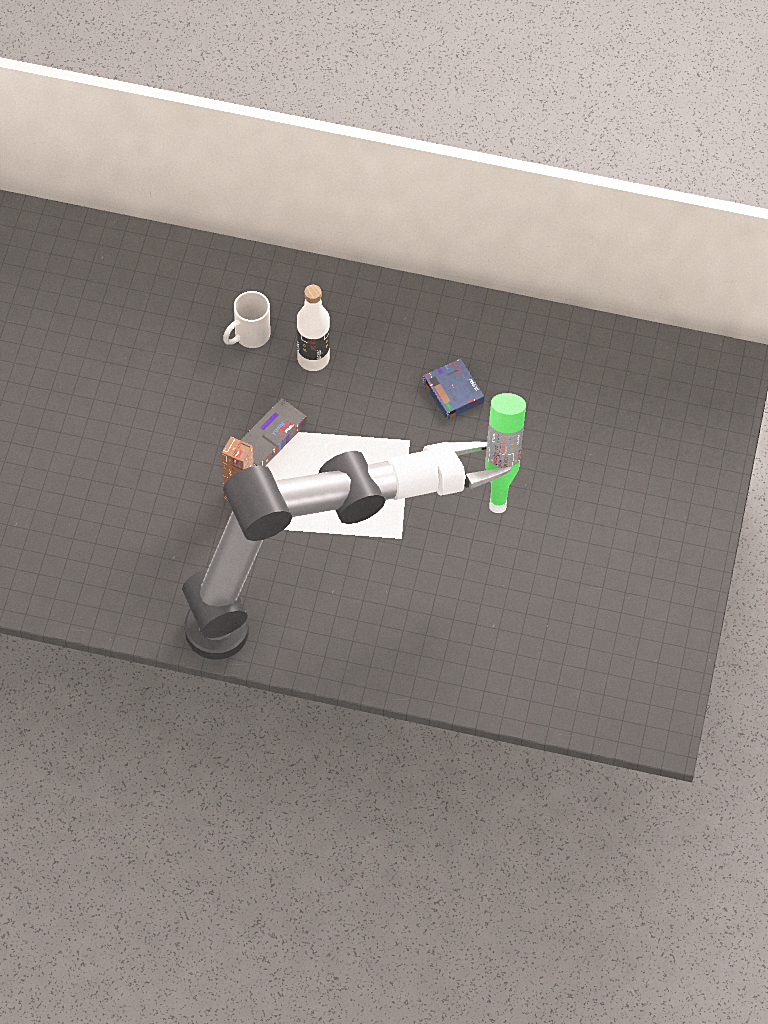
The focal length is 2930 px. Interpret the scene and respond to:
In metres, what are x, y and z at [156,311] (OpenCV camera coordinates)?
(-0.430, -0.379, 5.526)

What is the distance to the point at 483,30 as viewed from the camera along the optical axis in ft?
21.748

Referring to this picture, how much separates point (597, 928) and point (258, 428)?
117.9 centimetres

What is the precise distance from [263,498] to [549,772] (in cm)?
122.5

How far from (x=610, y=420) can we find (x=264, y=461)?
2.128 feet

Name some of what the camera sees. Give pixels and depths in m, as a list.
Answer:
- bottle (313, 331): 5.348 m

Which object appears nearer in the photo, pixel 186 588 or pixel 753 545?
pixel 186 588

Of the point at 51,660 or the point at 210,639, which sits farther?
the point at 51,660

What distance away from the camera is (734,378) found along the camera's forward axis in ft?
17.980

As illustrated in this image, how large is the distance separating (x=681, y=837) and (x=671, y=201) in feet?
4.245

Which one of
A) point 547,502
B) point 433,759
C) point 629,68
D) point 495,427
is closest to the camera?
point 495,427

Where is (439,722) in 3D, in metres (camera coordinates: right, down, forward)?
(0.098, 0.370, 5.146)

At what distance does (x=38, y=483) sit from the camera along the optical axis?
5.350 metres

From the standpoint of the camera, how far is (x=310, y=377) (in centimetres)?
546.5

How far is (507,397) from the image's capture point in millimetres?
5037

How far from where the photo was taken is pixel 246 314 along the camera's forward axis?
18.051 feet

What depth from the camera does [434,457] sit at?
16.504 ft

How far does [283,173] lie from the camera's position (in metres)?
5.424
